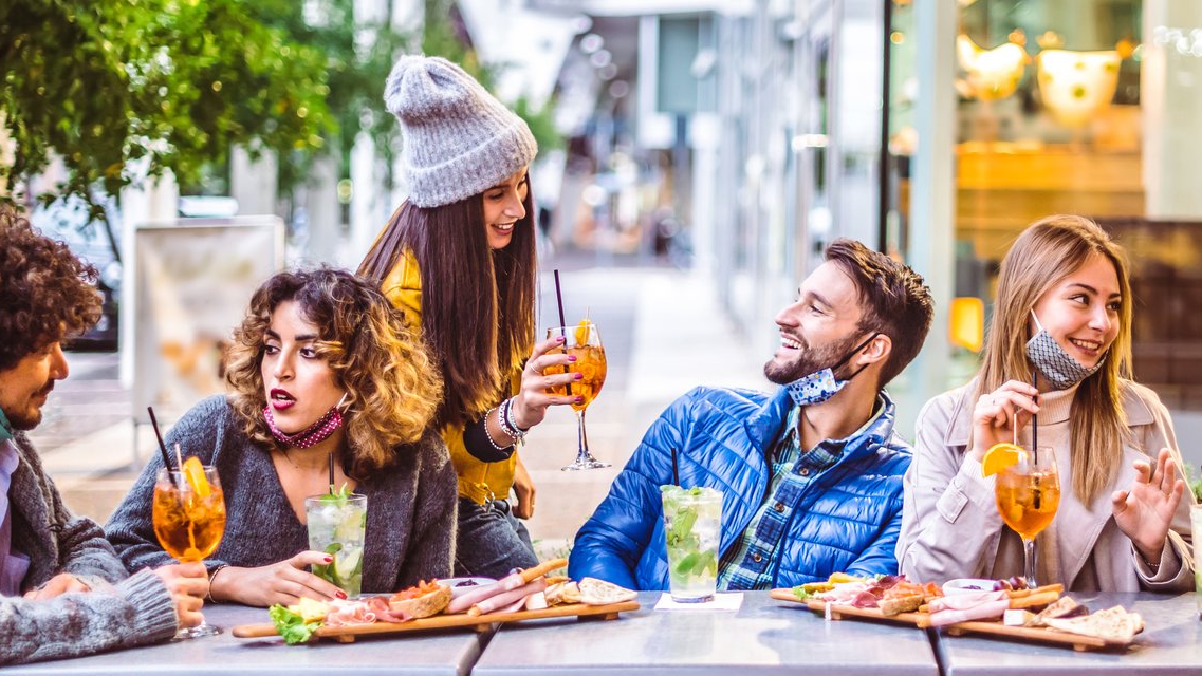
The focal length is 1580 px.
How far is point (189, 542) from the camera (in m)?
2.246
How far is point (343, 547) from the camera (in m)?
2.346
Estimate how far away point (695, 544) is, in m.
2.381
